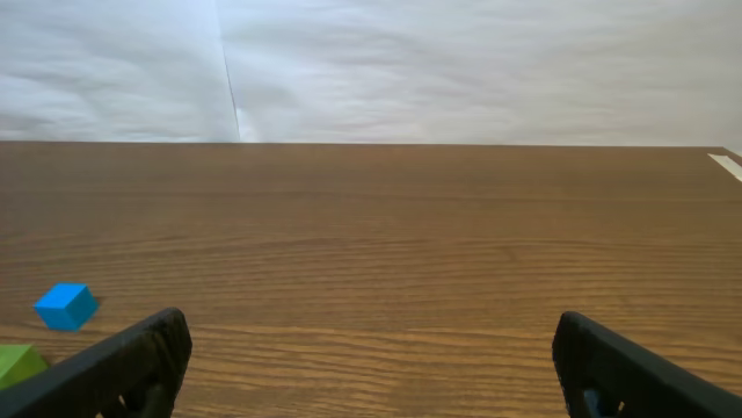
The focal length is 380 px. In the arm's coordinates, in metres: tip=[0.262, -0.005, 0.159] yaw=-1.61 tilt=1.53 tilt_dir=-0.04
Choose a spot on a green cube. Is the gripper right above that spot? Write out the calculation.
Green cube: pixel (21, 361)
Where the gripper would land: below the picture
Error right in the picture ≈ -0.241 m
Error up in the picture ≈ 0.097 m
Picture right, in the arm's axes = (cos(yaw), sin(yaw)) = (cos(-1.61), sin(-1.61)) = (-0.039, -0.999)
Picture up, in the arm's axes = (-sin(yaw), cos(yaw)) = (0.999, -0.039)
Move = error right * picture right + error up * picture up = -0.241 * (-0.039, -0.999) + 0.097 * (0.999, -0.039) = (0.106, 0.237) m
Target = tip + move = (0.262, -0.005) + (0.106, 0.237) = (0.368, 0.232) m
Distance to move = sqrt(0.106^2 + 0.237^2) = 0.260 m
Lined up (within 0.02 m)? 0.260 >= 0.02, so no
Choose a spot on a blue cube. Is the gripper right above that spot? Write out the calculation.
Blue cube: pixel (65, 307)
Where the gripper would land: below the picture
Error right in the picture ≈ -0.245 m
Error up in the picture ≈ 0.146 m
Picture right, in the arm's axes = (cos(yaw), sin(yaw)) = (cos(-1.61), sin(-1.61)) = (-0.039, -0.999)
Picture up, in the arm's axes = (-sin(yaw), cos(yaw)) = (0.999, -0.039)
Move = error right * picture right + error up * picture up = -0.245 * (-0.039, -0.999) + 0.146 * (0.999, -0.039) = (0.155, 0.239) m
Target = tip + move = (0.262, -0.005) + (0.155, 0.239) = (0.417, 0.234) m
Distance to move = sqrt(0.155^2 + 0.239^2) = 0.285 m
Lined up (within 0.02 m)? 0.285 >= 0.02, so no
